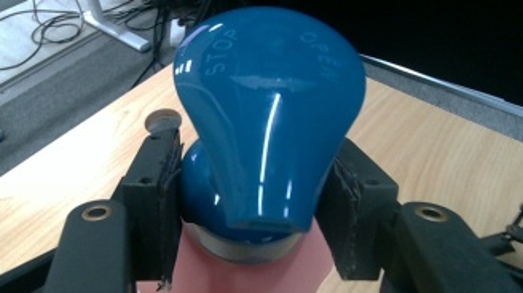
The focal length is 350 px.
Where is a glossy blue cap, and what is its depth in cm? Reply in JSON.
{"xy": [271, 80], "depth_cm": 7.4}
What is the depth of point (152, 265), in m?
0.084
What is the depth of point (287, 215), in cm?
7.1
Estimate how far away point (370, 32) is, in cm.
138.3
